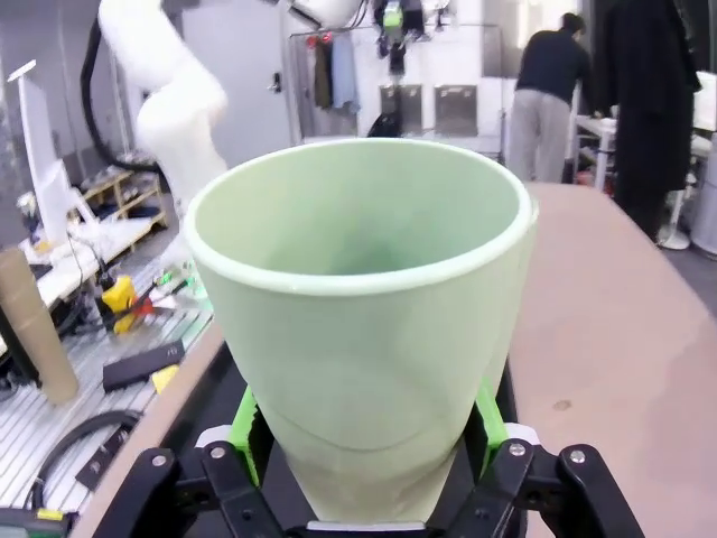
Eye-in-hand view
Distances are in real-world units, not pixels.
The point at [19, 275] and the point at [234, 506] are 567 mm apart.
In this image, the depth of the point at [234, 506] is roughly 77 mm.
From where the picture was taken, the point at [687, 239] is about 2232 mm away.
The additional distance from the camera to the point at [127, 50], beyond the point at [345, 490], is 403 mm.
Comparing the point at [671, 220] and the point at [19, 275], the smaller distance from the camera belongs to the point at [19, 275].
